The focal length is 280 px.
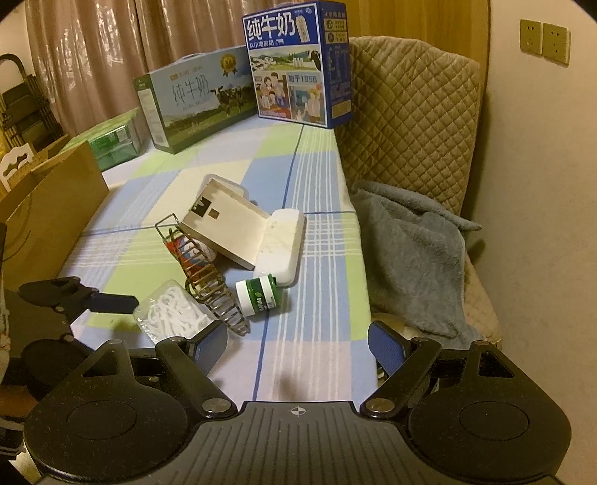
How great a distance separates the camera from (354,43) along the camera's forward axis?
0.497m

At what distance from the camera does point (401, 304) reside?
1.801 feet

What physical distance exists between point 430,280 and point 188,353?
59.9 centimetres

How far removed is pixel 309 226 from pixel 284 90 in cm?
39.7

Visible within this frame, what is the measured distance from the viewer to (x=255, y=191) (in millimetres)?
400

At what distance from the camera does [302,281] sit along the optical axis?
273 millimetres

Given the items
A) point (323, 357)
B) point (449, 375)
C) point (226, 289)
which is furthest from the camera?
point (226, 289)

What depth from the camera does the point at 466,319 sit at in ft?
1.794

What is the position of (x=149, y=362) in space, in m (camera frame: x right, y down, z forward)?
(-0.048, 0.034, 0.076)

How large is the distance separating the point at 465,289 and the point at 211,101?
2.521ft

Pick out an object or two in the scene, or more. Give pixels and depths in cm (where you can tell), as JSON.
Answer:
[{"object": "rack", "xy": [209, 276], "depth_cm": 24.7}, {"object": "brown cardboard box", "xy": [44, 209]}, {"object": "floss box", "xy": [171, 309], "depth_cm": 23.1}, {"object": "grey fleece blanket", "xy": [410, 261], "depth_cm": 59.3}]

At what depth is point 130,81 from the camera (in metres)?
1.212

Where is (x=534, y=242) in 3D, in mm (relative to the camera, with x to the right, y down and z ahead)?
(557, -36, 485)

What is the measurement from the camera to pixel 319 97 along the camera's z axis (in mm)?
499

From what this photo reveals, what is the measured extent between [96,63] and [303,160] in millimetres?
1764

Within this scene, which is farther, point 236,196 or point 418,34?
point 418,34

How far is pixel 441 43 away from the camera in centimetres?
48.9
